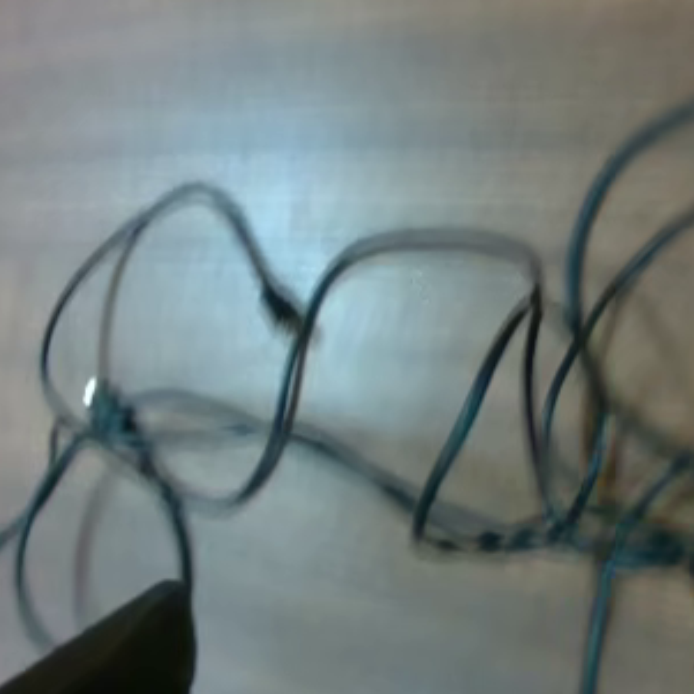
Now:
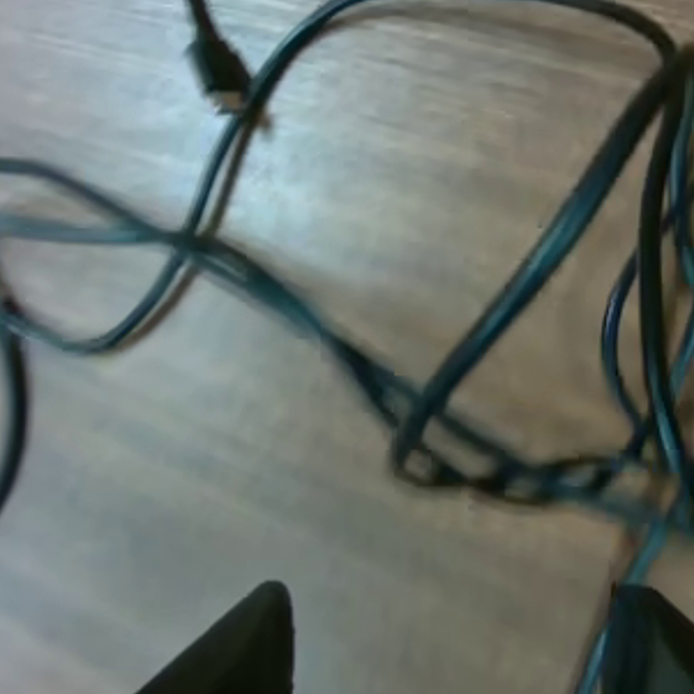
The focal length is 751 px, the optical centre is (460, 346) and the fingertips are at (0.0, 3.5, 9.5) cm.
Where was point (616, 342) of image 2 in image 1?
[551, 439]
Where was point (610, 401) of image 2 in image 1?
[561, 476]
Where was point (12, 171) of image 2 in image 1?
[160, 397]
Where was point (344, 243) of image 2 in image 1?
[378, 403]
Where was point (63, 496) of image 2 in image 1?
[225, 608]
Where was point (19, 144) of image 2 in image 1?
[162, 377]
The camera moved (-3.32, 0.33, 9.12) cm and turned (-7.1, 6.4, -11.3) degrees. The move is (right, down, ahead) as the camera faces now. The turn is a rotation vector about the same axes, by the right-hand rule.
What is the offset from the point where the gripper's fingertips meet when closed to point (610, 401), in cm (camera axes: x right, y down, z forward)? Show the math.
In image 1: (561, 476)
Lens distortion: small
With the camera's turn undone = (561, 476) rotated by (7.1, -6.4, 11.3) degrees = (458, 390)
Disparity in x = 458 - 610 = -152 px
Pixels from centre = 458 - 460 = -2 px
Depth = (focal length * move right - pixels from centre * move ahead) / disparity = (751 * (-3.32) - (-2) * 9.12) / (-152) = (-2493.32 - (-18.24)) / (-152) = -2475.08 / (-152) = 16.3 cm
Right of the camera = (x - centre x) * depth / focal length = (610 - 460) * 16.3 / 751 = 3.3 cm
Down from the camera = (y - centre y) * depth / focal length = (401 - 346) * 16.3 / 751 = 1.2 cm
From the fingertips = (right, down, depth) - fingertips = (3.3, 1.2, 16.3) - (0.0, 3.5, 9.5) = (3.3, -2.3, 6.8) cm
Would closing now pinch that exact spot? no
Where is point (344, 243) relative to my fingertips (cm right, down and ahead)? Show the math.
In image 1: (378, 403)
Lens distortion: small
With the camera's turn undone = (378, 403) rotated by (7.1, -6.4, 11.3) degrees = (292, 285)
Disparity in x = 292 - 344 = -52 px
Pixels from centre = 292 - 460 = -168 px
Depth = (focal length * move right - pixels from centre * move ahead) / disparity = (751 * (-3.32) - (-168) * 9.12) / (-52) = (-2493.32 - (-1532.16)) / (-52) = -961.16 / (-52) = 18.5 cm
Right of the camera = (x - centre x) * depth / focal length = (344 - 460) * 18.5 / 751 = -2.9 cm
Down from the camera = (y - centre y) * depth / focal length = (243 - 346) * 18.5 / 751 = -2.5 cm
From the fingertips = (right, down, depth) - fingertips = (-2.9, -2.5, 18.5) - (0.0, 3.5, 9.5) = (-2.9, -6.0, 9.0) cm
Would closing now pinch that exact spot? no
